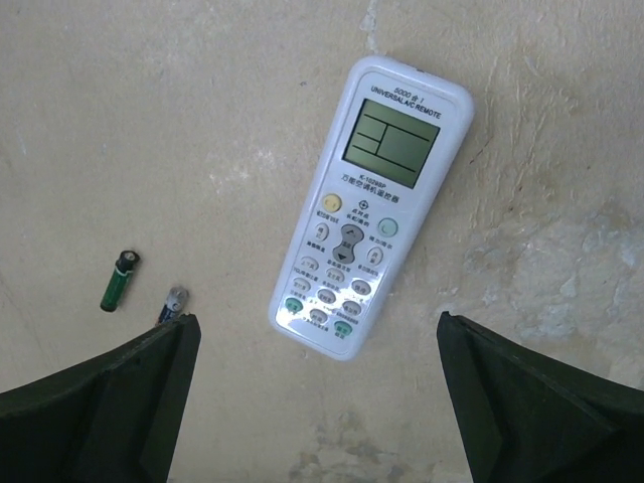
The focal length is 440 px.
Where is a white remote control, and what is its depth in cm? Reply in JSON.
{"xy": [372, 206], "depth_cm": 17.8}
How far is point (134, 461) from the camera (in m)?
0.098
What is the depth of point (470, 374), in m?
0.119
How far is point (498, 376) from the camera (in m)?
0.101
